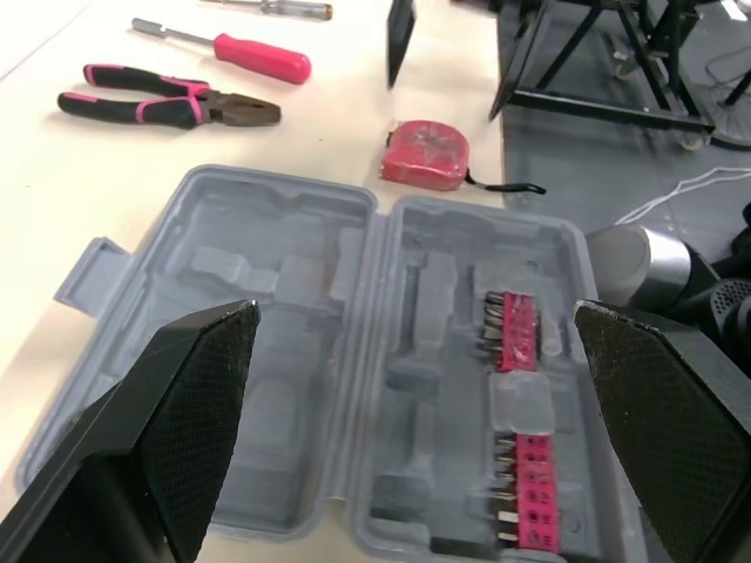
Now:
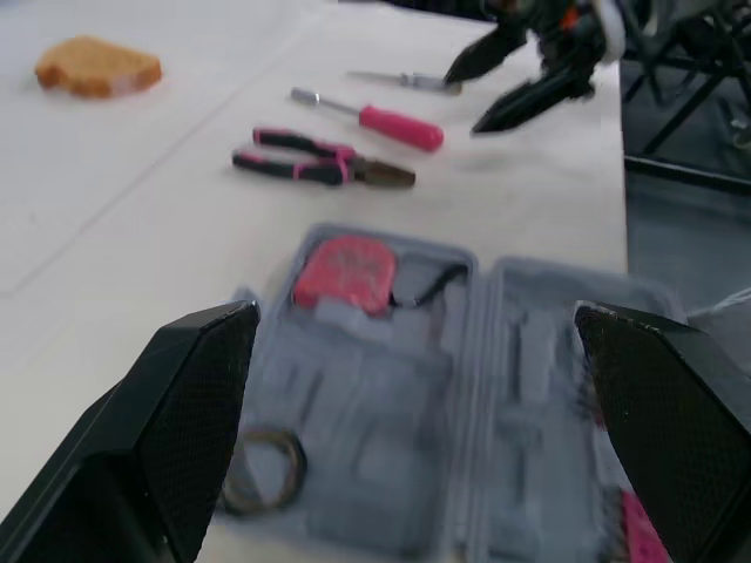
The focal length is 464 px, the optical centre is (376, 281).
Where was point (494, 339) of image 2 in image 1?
[386, 287]
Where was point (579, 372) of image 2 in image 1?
[479, 316]
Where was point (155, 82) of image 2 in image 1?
out of view
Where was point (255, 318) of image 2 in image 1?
on the gripper
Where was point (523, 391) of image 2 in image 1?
[420, 339]
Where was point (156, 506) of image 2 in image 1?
on the gripper
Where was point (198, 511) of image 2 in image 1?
on the gripper
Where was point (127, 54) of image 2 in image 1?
out of view
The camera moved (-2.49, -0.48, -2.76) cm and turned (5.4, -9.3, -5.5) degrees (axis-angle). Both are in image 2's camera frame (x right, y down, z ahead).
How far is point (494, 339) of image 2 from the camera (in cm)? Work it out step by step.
Same point in image 1: (386, 287)
Lens distortion: small
Without the rotation = (386, 287) rotated by (-5.4, 9.3, 5.5) degrees = (460, 336)
Shift in x = 460 - 494 = -34 px
Pixels from centre = 460 - 376 = 84 px
Depth = (focal length × move right - pixels from centre × move ahead) / shift = (464 × (-2.49) - 84 × (-2.76)) / (-34) = (-1155.36 - (-231.84)) / (-34) = -923.52 / (-34) = 27.2 cm
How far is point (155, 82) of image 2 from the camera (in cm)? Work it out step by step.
Same point in image 1: out of view, so can't triangulate
Estimated depth ≈ 48.8 cm
